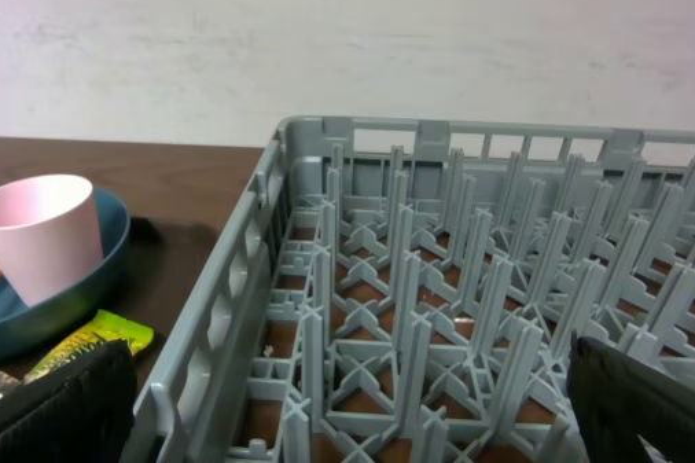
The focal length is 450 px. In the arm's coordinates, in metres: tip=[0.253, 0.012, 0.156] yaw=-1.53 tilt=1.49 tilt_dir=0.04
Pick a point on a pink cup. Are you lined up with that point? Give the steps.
Pink cup: pixel (37, 230)
Where the gripper would land if it went straight down: below the picture
Error right in the picture ≈ -0.198 m
Error up in the picture ≈ 0.175 m
Picture right, in the arm's axes = (cos(yaw), sin(yaw)) = (cos(-1.53), sin(-1.53)) = (0.041, -0.999)
Picture up, in the arm's axes = (-sin(yaw), cos(yaw)) = (0.999, 0.041)
Move = error right × picture right + error up × picture up = -0.198 × (0.041, -0.999) + 0.175 × (0.999, 0.041) = (0.167, 0.205) m
New position = tip + move = (0.253, 0.012) + (0.167, 0.205) = (0.420, 0.217) m
Length of the move = √(0.167² + 0.205²) = 0.264 m
Lined up (within 0.02 m)? 0.264 ≥ 0.02, so no
